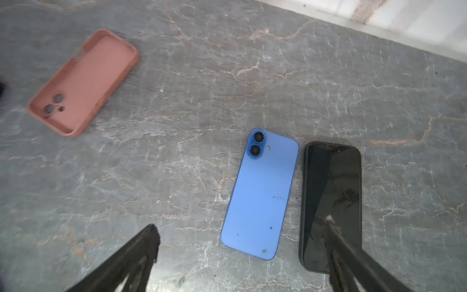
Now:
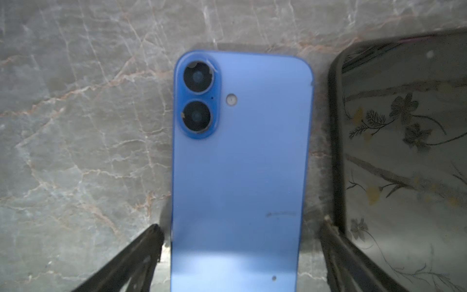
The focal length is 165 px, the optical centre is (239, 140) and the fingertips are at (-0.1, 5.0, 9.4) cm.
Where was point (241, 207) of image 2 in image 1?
[263, 190]
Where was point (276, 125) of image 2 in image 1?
[282, 161]
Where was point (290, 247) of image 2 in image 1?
[280, 214]
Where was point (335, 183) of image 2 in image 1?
[302, 192]
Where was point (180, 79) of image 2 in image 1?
[252, 136]
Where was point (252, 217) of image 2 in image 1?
[267, 196]
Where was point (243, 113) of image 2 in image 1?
[271, 153]
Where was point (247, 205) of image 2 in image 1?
[266, 190]
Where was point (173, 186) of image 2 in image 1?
[239, 174]
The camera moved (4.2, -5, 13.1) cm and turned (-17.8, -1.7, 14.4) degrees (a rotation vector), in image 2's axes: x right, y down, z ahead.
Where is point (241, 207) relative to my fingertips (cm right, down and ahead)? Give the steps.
Match in image 1: (263, 190)
Lens distortion: small
Corrected for the turn = (263, 190) rotated by (17.8, 1.7, -14.4) degrees = (272, 130)
Parallax in y = 130 - 207 = -77 px
Pixels from centre = 130 - 140 = -10 px
Depth = (focal length × move down - pixels from centre × move ahead) / parallax = (165 × (-5) - (-10) × 13.1) / (-77) = (-825 - (-131)) / (-77) = -694 / (-77) = 9.0 cm
Right of the camera ≈ 0.1 cm
Down from the camera ≈ 3.4 cm
Offset = (right, down, depth) - fingertips = (0.1, 3.4, 9.0) - (-0.1, 5.0, 9.4) = (0.2, -1.6, -0.4) cm
Between the fingers? maybe
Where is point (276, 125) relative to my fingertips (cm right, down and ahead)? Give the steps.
Match in image 1: (282, 161)
Lens distortion: small, but non-square pixels can throw off triangulation
Depth by eye ≈ 8.4 cm
Right of the camera = (x - centre x) × depth / focal length = (276 - 239) × 8.4 / 165 = 1.9 cm
Down from the camera = (y - centre y) × depth / focal length = (125 - 140) × 8.4 / 165 = -0.8 cm
Offset = (right, down, depth) - fingertips = (1.9, -0.8, 8.4) - (-0.1, 5.0, 9.4) = (2.0, -5.8, -1.0) cm
Between the fingers? no
